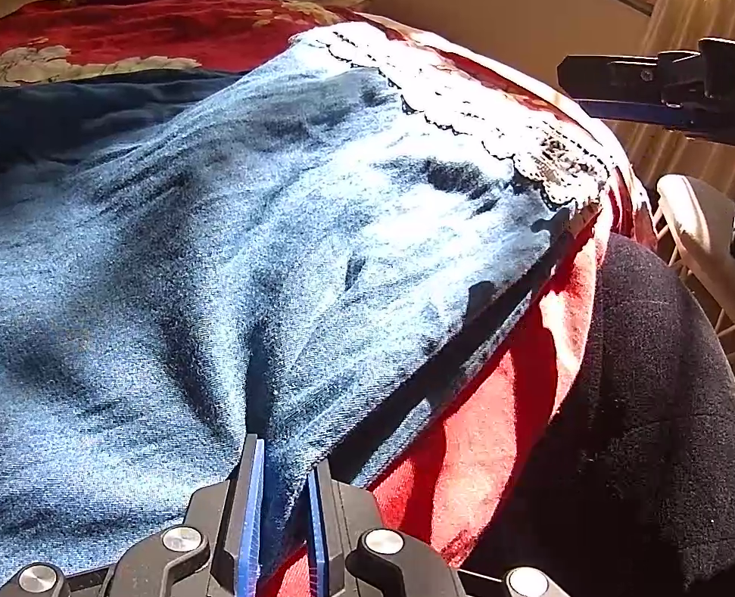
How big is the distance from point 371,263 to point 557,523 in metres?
0.132

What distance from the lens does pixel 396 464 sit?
0.433 ft

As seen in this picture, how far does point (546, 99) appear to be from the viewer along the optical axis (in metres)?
0.385

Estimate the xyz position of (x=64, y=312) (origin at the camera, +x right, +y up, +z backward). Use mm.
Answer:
(-89, -3, -117)

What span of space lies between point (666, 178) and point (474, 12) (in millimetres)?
1286

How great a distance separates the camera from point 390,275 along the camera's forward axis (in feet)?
0.503

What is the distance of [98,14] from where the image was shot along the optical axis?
0.391 metres

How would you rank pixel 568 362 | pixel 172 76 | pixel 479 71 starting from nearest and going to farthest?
1. pixel 568 362
2. pixel 172 76
3. pixel 479 71

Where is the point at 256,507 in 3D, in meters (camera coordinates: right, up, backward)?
(-0.022, -0.043, -0.088)

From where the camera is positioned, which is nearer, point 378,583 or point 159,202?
point 378,583

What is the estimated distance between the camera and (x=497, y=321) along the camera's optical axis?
165 mm

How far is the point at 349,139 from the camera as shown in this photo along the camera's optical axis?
0.657 feet

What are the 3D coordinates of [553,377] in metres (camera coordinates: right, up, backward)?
(0.079, -0.031, -0.184)

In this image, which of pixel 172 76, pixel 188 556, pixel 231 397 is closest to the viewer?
pixel 188 556

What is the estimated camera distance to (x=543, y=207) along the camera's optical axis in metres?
0.203

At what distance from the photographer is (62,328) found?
0.373ft

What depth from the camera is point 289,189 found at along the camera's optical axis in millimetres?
170

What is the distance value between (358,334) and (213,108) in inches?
4.60

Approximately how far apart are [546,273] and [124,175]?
6.80 inches

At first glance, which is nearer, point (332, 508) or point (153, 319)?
point (332, 508)

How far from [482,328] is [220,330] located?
8.8 centimetres

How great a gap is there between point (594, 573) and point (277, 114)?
0.236 m
